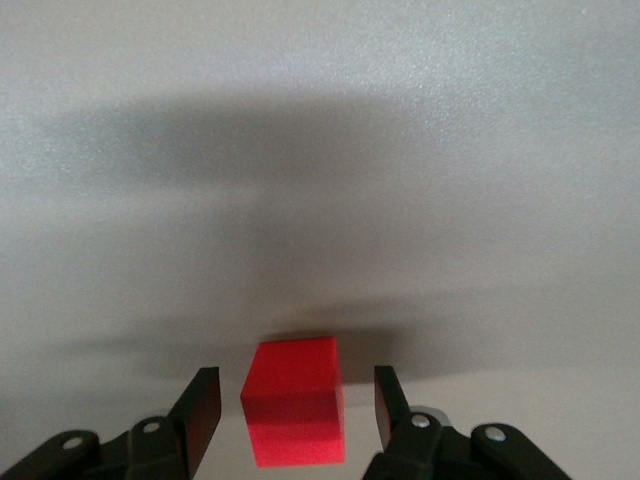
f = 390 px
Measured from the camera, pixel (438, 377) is 18 cm away.
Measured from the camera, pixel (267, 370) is 16 cm away.
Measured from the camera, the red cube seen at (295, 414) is 15 cm away.
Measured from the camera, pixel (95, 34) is 14 cm away.
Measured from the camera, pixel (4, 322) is 18 cm away.
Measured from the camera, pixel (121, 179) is 15 cm away.
